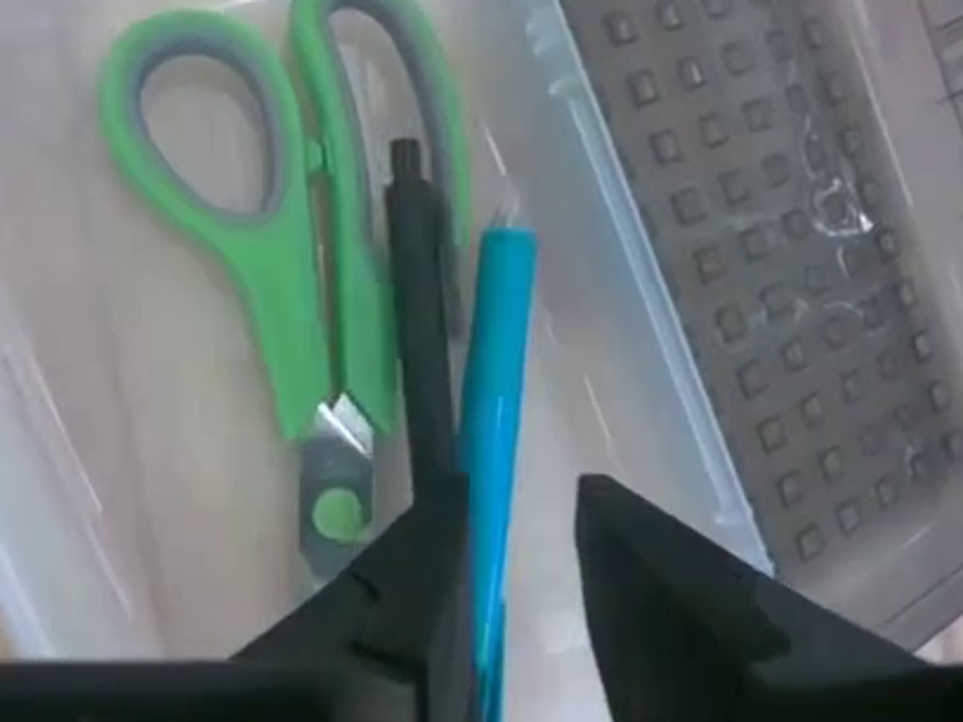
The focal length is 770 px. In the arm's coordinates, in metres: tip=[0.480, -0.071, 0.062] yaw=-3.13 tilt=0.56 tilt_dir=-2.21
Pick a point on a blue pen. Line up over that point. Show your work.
Blue pen: at (494, 416)
Going straight down, the gripper lands at: (400, 479)
Offset right in the picture ≈ 0.018 m
Offset up in the picture ≈ 0.014 m
Picture right, in the arm's axes = (cos(yaw), sin(yaw)) = (cos(-3.13), sin(-3.13)) = (-1.000, -0.012)
Picture up, in the arm's axes = (-sin(yaw), cos(yaw)) = (0.012, -1.000)
Move = offset right × picture right + offset up × picture up = 0.018 × (-1.000, -0.012) + 0.014 × (0.012, -1.000) = (-0.018, -0.014) m
Goal = tip + move = (0.480, -0.071) + (-0.018, -0.014) = (0.462, -0.085) m
Length of the move = √((-0.018)² + (-0.014)²) = 0.023 m
Lined up before moving (within 0.02 m)? 0.023 ≥ 0.02, so no
